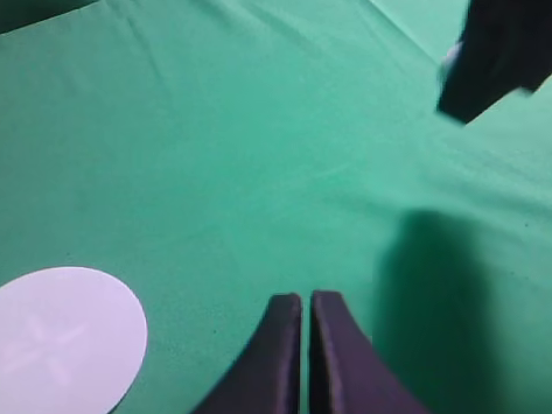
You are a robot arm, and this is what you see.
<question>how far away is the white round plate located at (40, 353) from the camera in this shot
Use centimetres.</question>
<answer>36.0 centimetres</answer>
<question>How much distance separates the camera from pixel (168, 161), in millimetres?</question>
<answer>461 millimetres</answer>
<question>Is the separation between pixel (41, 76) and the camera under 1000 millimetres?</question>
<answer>Yes</answer>
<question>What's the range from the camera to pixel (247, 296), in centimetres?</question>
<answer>37.2 centimetres</answer>
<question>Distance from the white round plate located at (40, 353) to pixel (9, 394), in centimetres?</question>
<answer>2.7 centimetres</answer>
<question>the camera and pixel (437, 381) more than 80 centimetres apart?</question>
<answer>No</answer>
